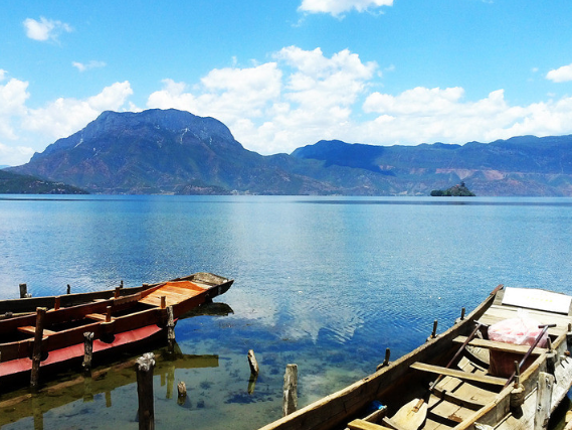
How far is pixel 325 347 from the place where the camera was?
2090 cm

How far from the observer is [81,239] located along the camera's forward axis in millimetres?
58784

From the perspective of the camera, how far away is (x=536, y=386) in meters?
11.7

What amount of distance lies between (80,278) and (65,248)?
19067mm

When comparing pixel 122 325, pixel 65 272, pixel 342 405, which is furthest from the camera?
pixel 65 272

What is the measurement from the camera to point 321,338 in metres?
22.2

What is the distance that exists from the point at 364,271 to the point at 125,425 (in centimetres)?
2993

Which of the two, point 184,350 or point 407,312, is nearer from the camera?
point 184,350

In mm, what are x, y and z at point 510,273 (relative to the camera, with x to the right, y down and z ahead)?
(19722, 5202, 41160)

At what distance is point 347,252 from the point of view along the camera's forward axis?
2080 inches

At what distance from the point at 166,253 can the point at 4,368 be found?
112 ft

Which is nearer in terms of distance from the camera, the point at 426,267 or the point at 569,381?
the point at 569,381

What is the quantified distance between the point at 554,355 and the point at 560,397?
197 centimetres

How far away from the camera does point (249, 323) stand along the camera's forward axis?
24616 mm

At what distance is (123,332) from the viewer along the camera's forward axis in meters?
18.4

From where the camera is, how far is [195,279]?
2729 cm

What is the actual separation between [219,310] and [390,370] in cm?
1729

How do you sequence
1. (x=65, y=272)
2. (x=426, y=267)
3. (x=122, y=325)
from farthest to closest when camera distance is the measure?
(x=426, y=267)
(x=65, y=272)
(x=122, y=325)

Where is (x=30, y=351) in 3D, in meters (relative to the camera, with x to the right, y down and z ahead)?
(-8.94, 4.80, 15.09)

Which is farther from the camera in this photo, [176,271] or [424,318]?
[176,271]

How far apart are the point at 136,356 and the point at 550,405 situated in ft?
47.8

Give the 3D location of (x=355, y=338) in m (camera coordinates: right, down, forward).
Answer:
(3.36, 6.11, 22.37)

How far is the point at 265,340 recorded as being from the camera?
71.7 feet
